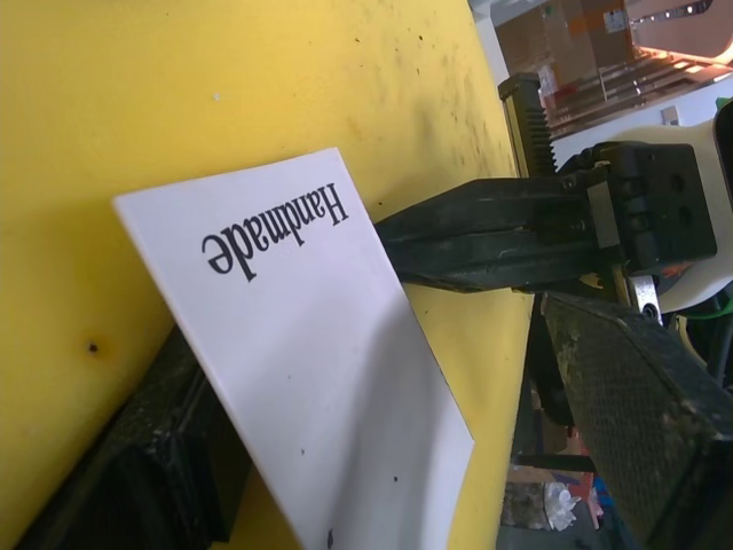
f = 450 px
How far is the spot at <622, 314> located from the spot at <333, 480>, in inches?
2.2 inches
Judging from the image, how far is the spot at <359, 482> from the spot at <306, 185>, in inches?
2.1 inches
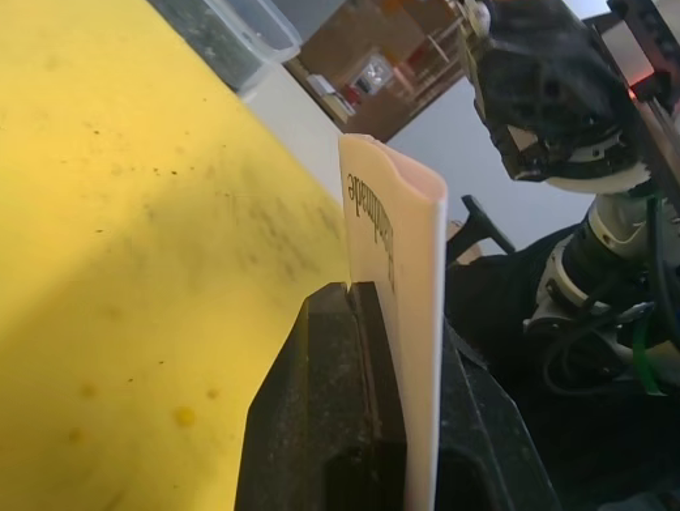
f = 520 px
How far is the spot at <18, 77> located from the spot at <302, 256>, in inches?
6.6 inches
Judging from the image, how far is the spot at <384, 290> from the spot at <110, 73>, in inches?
9.9 inches
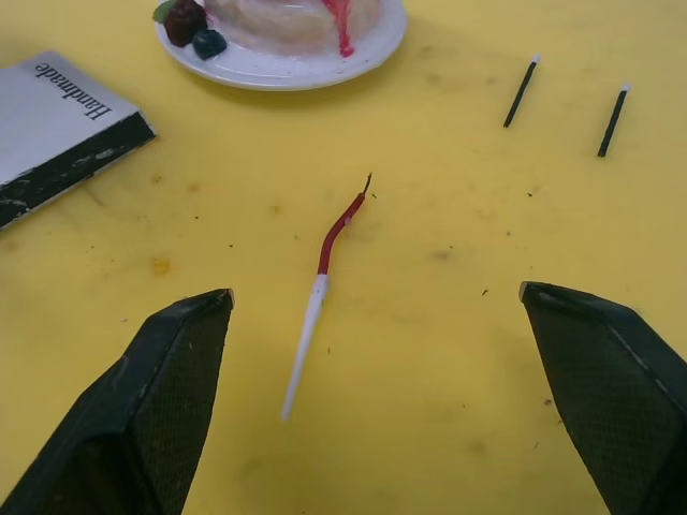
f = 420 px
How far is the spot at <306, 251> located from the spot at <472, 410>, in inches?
2.8 inches
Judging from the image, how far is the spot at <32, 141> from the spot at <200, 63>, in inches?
2.9 inches
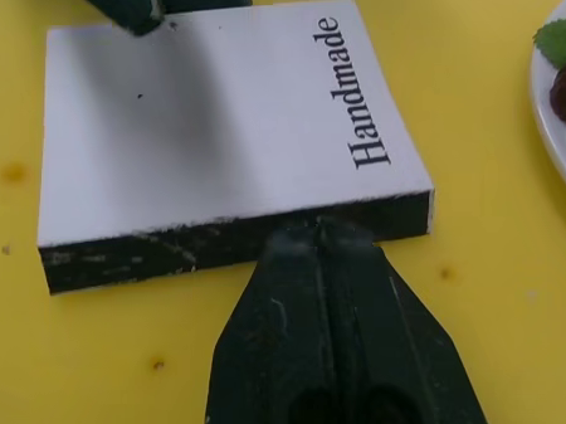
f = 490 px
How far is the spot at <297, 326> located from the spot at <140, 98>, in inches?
2.9 inches
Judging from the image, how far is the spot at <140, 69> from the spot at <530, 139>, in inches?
4.1 inches
